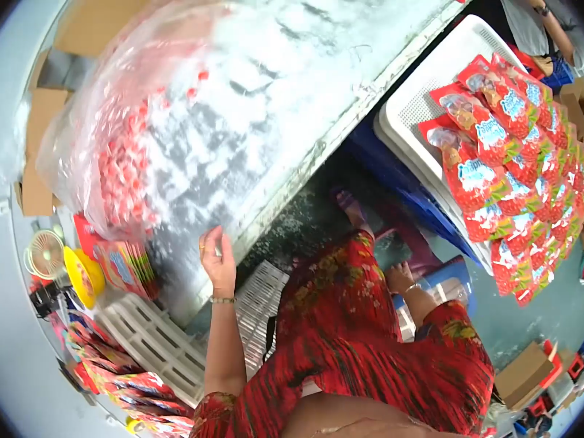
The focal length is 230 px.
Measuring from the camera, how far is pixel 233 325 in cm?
34.3

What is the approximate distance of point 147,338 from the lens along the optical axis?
399 mm

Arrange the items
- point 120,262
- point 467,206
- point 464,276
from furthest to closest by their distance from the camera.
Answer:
point 464,276
point 120,262
point 467,206

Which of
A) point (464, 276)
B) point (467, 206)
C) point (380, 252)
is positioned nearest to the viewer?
point (467, 206)

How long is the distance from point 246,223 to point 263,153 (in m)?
0.13

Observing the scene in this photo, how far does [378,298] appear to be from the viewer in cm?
46.2

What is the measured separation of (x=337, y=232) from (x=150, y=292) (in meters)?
0.79

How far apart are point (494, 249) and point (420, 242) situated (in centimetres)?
34.3

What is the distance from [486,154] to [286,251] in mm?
950

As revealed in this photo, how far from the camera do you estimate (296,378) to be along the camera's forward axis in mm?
198

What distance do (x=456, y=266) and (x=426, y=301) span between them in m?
0.27

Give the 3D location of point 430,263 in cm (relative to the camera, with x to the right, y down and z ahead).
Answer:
(43.2, 14.0, 60.3)

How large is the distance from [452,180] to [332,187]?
25.09 inches

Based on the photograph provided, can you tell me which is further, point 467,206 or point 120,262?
point 120,262

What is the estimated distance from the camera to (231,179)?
39.7 centimetres

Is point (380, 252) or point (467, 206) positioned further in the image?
point (380, 252)

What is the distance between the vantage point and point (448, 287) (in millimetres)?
510

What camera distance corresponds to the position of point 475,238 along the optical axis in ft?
1.09

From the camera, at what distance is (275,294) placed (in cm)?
93.9

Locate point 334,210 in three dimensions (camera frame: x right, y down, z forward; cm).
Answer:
(18.8, -4.0, 99.4)

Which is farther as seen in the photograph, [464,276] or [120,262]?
[464,276]

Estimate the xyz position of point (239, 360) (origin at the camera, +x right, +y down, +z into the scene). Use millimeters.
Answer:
(-88, 240, 323)

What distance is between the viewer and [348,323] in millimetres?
438
